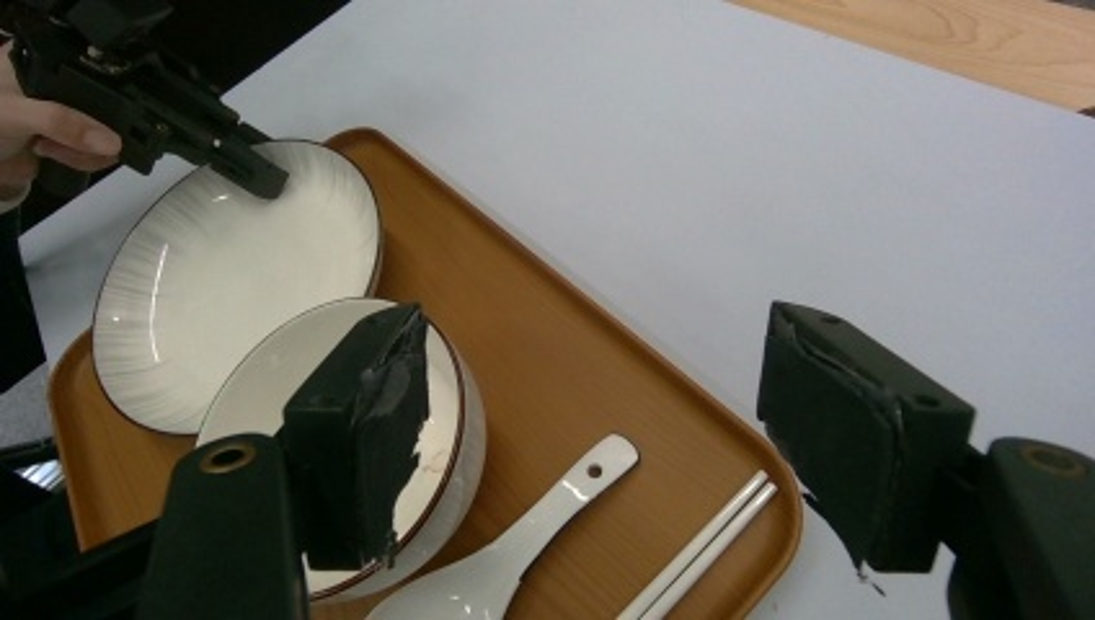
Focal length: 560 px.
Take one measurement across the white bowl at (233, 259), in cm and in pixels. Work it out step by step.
Actual size ~ 18.8 cm
Opposite edges: (99, 376), (358, 171)
Size in the image = sqrt((358 - 99)**2 + (376 - 171)**2) = 330 px
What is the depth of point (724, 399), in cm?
24.1
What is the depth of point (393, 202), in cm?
35.9
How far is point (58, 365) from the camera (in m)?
0.355
